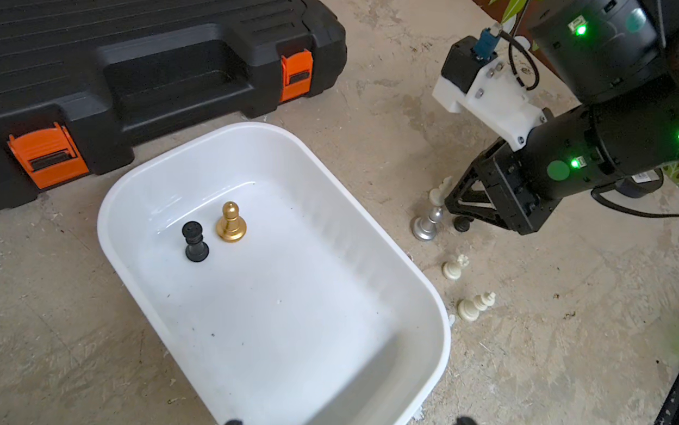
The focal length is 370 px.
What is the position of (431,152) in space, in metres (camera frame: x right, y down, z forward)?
(0.112, -0.066, 0.438)

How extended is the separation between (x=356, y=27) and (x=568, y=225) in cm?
37.6

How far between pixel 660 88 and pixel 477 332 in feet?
0.724

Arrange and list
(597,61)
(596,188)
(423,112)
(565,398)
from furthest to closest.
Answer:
(423,112) > (565,398) > (596,188) > (597,61)

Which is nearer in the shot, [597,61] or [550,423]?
[597,61]

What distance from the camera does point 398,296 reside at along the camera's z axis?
0.994 feet

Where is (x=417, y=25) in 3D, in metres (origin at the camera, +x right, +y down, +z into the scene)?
(0.121, -0.268, 0.573)

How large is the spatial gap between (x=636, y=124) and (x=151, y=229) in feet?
1.150

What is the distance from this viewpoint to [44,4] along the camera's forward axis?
1.050 feet

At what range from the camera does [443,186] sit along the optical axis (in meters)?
0.378

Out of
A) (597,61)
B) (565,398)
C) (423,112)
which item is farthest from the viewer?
(423,112)

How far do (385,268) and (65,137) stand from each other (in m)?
0.259

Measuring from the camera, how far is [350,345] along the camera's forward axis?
0.988 ft

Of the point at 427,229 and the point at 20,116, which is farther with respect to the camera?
the point at 427,229

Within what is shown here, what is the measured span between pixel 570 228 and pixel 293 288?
1.101 ft

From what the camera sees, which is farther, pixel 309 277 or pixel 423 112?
pixel 423 112

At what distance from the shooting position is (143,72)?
33.2 cm

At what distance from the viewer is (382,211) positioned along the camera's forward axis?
14.98 inches

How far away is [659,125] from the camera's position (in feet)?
0.676

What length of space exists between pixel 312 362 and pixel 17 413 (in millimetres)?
193

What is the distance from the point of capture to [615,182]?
248 mm

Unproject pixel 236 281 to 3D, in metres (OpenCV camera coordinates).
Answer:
(-0.086, 0.055, 0.308)

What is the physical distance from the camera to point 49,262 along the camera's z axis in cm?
29.1
